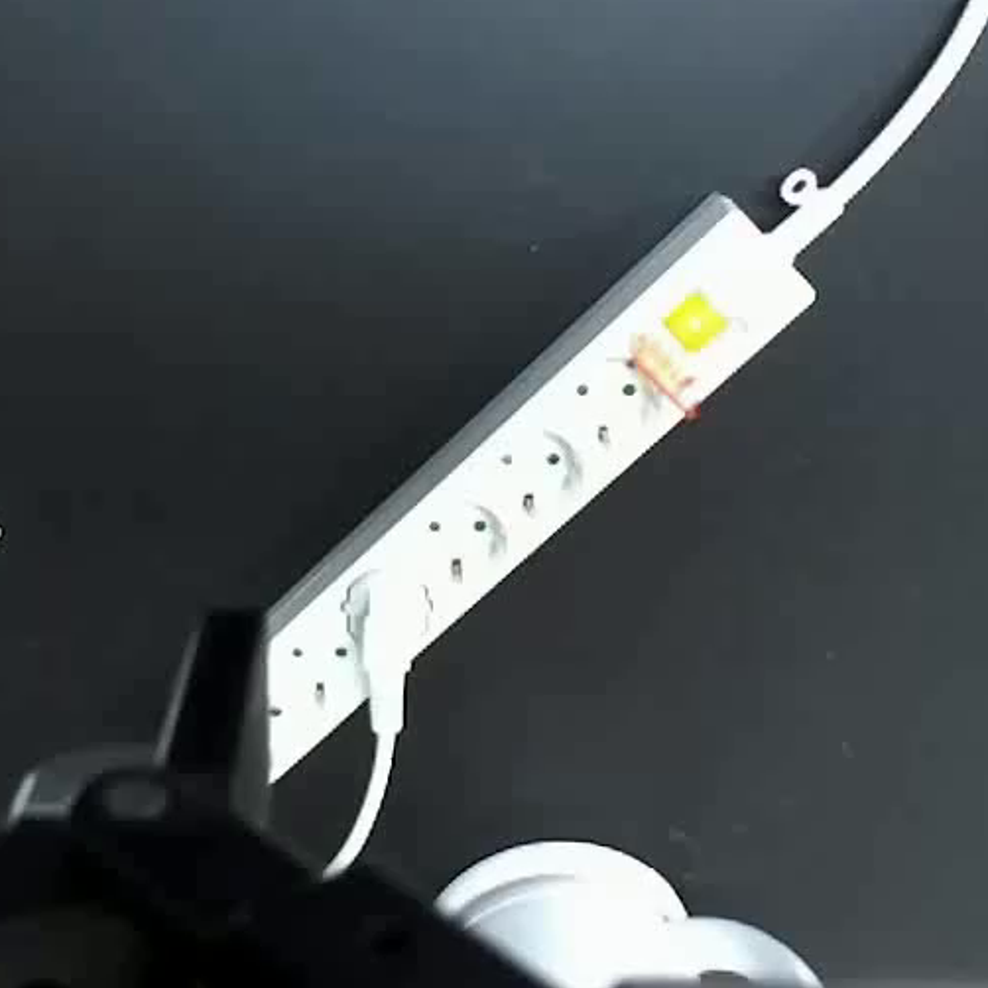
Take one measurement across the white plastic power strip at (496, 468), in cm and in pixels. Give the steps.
Actual size ≈ 5.7 cm
Endpoints: (461, 430), (554, 532)
Apparent size = √((554 - 461)² + (532 - 430)²) = 138 px
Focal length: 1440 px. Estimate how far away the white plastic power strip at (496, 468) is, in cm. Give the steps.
Depth = focal length × actual size / apparent size = 1440 × 5.7 / 138 = 59.5 cm
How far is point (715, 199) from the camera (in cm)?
57.0
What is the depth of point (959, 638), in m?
0.66
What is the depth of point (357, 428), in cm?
61.3
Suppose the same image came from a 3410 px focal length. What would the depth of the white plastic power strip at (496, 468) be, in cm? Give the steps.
Depth = focal length × actual size / apparent size = 3410 × 5.7 / 138 = 140.8 cm
